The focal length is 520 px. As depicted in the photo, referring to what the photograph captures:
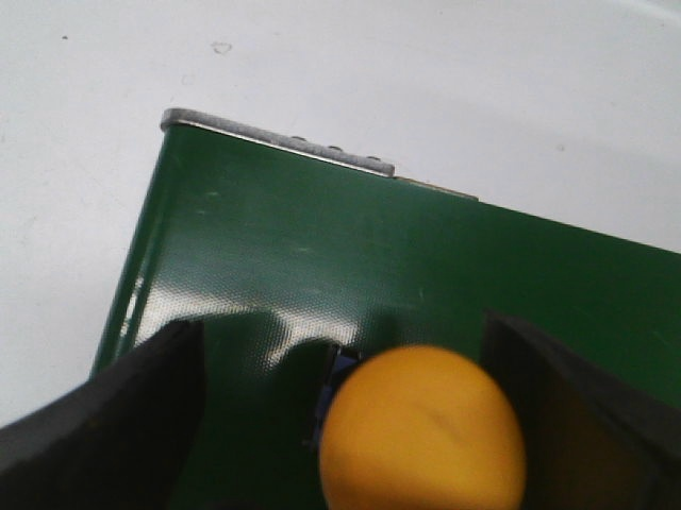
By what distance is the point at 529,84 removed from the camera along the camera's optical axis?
28.5 cm

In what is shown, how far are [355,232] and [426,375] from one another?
0.081 metres

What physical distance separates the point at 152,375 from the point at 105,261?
153 mm

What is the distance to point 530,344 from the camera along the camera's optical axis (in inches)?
3.99

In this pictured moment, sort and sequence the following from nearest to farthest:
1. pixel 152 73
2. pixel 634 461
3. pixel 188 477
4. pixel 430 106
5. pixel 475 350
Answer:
1. pixel 634 461
2. pixel 188 477
3. pixel 475 350
4. pixel 152 73
5. pixel 430 106

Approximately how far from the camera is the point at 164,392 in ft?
0.319

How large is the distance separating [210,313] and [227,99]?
0.413 ft

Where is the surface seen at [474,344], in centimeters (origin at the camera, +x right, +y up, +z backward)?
(4.5, -3.9, -17.9)

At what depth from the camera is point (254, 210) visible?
0.174m

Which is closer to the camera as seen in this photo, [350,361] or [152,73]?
[350,361]

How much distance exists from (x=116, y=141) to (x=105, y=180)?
0.019 meters

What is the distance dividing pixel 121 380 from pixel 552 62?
0.922 ft

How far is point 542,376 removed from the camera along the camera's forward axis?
0.095 m

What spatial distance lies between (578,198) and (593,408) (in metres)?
0.219

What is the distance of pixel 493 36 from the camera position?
28.7cm

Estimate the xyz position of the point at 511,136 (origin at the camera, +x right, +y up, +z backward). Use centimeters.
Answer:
(9.0, 5.0, -27.6)

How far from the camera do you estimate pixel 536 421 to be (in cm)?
9.6

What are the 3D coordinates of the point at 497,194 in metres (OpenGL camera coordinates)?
(0.080, 0.019, -0.268)

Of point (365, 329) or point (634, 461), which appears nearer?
point (634, 461)

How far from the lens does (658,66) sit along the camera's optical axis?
0.303 meters

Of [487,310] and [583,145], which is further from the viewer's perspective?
[583,145]

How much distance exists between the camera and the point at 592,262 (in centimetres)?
19.2

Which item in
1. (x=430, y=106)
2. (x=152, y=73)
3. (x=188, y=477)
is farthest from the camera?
(x=430, y=106)
